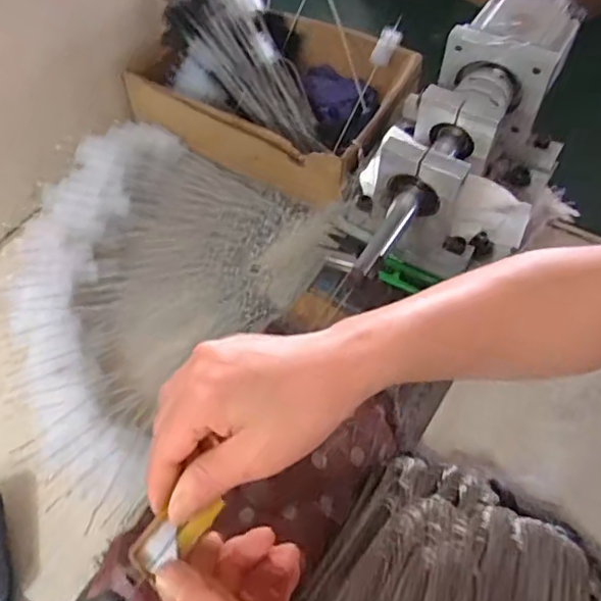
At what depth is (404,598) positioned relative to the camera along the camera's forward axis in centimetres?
41.0

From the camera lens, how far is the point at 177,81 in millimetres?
652

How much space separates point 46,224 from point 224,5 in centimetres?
31.8

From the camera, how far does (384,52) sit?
0.614m

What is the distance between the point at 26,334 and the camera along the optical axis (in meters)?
0.477

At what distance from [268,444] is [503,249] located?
0.979 feet

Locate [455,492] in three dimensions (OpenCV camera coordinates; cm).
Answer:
(10.3, 12.6, 45.5)

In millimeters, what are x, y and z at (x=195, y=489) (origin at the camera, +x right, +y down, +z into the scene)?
(-54, 90, 307)

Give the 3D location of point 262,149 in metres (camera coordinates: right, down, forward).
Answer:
(-0.038, -0.152, 0.566)

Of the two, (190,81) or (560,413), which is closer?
(560,413)

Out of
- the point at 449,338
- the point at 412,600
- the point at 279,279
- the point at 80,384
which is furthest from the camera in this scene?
the point at 279,279

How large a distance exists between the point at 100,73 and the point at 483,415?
19.82 inches

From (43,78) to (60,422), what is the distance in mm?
335

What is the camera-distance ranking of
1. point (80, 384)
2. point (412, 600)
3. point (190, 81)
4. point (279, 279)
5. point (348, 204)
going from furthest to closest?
point (190, 81) → point (279, 279) → point (348, 204) → point (80, 384) → point (412, 600)

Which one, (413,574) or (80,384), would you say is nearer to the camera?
(413,574)

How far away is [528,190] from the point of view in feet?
1.742

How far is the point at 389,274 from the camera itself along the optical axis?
20.46 inches

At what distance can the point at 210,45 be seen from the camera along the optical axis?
61.2 cm

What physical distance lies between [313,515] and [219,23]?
0.500 metres

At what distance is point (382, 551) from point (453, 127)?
0.307 metres

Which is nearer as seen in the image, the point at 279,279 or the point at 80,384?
the point at 80,384

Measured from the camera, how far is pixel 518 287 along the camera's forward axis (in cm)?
34.1

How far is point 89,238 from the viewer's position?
0.546m
